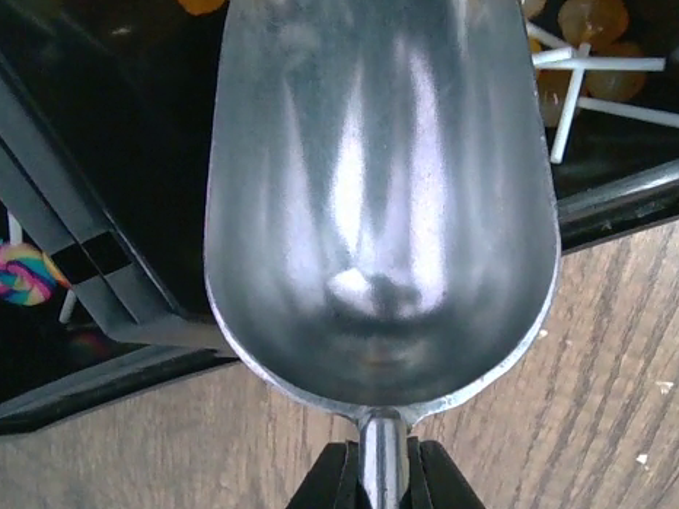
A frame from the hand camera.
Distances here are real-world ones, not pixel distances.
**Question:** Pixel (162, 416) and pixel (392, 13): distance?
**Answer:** 18.6cm.

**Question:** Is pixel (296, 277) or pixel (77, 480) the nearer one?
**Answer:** Pixel (296, 277).

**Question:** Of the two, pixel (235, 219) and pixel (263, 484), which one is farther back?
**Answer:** Pixel (263, 484).

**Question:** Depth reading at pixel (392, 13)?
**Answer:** 11.5cm.

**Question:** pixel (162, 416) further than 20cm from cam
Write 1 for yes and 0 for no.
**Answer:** 1

